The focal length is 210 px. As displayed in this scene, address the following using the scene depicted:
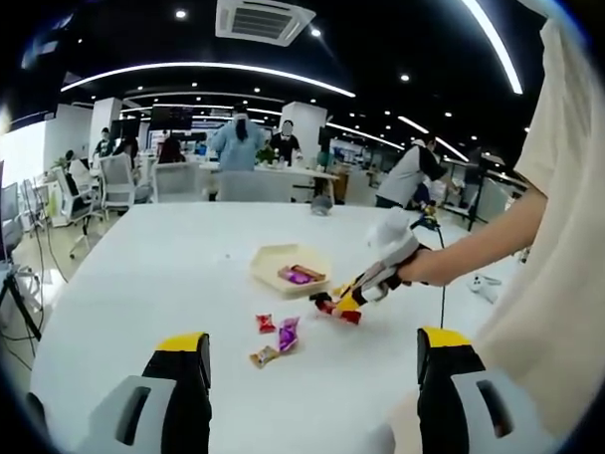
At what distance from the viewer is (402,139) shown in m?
5.356

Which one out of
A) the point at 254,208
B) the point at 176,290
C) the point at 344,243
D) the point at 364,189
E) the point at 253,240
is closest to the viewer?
the point at 176,290

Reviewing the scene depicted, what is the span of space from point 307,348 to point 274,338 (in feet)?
0.204

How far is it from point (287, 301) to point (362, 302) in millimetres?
173

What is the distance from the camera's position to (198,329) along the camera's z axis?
1.023ft

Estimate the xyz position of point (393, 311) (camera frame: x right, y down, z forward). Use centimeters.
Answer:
(21.3, 19.7, 43.5)

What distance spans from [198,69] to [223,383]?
5.376 meters

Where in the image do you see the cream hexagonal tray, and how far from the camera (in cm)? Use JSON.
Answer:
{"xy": [274, 260], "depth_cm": 57.7}

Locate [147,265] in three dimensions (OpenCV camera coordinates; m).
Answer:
(-0.413, 0.097, 0.444)

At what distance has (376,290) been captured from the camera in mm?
307

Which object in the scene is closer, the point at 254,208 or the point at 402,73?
the point at 254,208

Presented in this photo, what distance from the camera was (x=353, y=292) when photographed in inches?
13.58

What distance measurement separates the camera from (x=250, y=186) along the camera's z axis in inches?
48.73

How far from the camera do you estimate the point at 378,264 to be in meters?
0.336

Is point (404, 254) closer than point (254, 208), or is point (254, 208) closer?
point (404, 254)

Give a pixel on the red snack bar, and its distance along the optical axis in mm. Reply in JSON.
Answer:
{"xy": [352, 316], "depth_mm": 371}

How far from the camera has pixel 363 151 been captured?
5.664 meters

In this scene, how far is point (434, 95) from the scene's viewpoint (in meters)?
3.180

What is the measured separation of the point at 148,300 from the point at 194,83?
5.714 m
